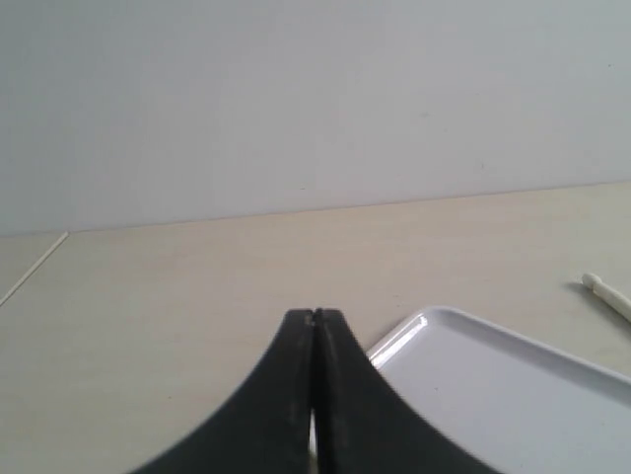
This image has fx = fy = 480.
- Of the spot at (254, 412) and the spot at (572, 326), which one is farther from the camera?
- The spot at (572, 326)
- Under 20 cm from the camera, the spot at (542, 267)? Yes or no?
- No
- Is the spot at (240, 322) nearer the camera than the spot at (101, 429), or is it the reverse?
- The spot at (101, 429)
- Any idea how far the spot at (261, 288) is from the spot at (101, 429)?
- 20.2 cm
- How far away from the viewer does the spot at (261, 288) sit?
- 52.6 cm
